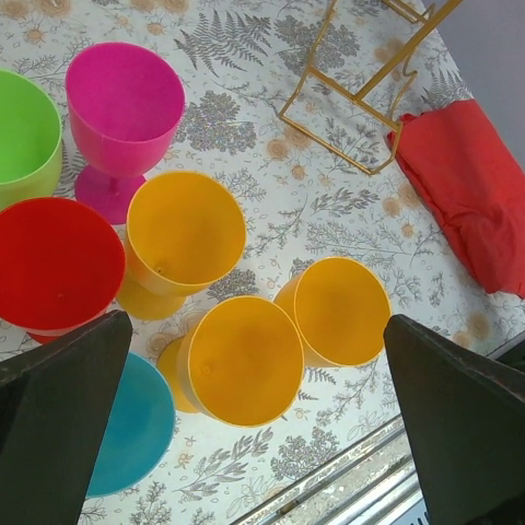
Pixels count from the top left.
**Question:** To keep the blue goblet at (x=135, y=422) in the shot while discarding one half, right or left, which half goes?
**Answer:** right

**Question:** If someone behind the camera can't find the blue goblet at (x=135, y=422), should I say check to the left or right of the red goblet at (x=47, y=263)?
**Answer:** right

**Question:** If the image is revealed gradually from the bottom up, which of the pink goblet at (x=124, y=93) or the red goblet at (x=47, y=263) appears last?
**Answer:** the pink goblet

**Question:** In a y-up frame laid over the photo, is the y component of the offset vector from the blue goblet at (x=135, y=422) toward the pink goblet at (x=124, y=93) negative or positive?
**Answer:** positive

